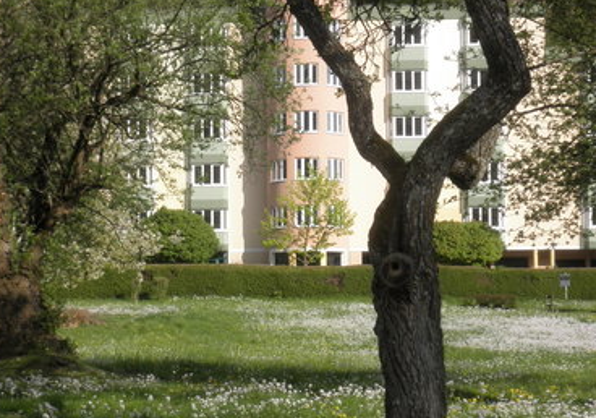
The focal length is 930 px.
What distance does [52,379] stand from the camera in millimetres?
16151

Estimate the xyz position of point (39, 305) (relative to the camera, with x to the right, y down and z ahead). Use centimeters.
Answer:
(-530, 197, 1884)

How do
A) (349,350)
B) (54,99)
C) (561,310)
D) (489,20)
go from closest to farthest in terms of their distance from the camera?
(489,20) < (54,99) < (349,350) < (561,310)

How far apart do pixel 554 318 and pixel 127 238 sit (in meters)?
21.6

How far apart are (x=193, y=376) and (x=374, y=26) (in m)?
9.29

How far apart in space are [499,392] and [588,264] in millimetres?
62091

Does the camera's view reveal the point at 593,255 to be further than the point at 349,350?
Yes

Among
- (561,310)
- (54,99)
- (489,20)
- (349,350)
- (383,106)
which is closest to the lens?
(489,20)

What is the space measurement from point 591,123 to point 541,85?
1.21 m

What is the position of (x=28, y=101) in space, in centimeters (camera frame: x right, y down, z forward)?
(-495, -197, 1697)

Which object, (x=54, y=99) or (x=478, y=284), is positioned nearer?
(x=54, y=99)

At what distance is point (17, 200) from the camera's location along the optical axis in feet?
62.3

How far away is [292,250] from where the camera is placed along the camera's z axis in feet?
232

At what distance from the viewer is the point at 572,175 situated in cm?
1717

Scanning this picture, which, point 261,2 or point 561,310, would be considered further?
point 561,310

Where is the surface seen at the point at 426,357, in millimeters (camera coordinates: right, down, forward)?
(1203, 1388, 8723)

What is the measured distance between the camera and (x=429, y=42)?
78279 millimetres

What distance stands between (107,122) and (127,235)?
1282 centimetres

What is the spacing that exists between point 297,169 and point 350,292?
67.5 feet

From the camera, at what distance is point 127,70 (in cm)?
1791

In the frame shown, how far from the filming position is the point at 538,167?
17.3 meters

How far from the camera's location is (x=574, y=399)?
56.0 ft

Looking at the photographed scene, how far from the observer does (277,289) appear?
54.9 meters
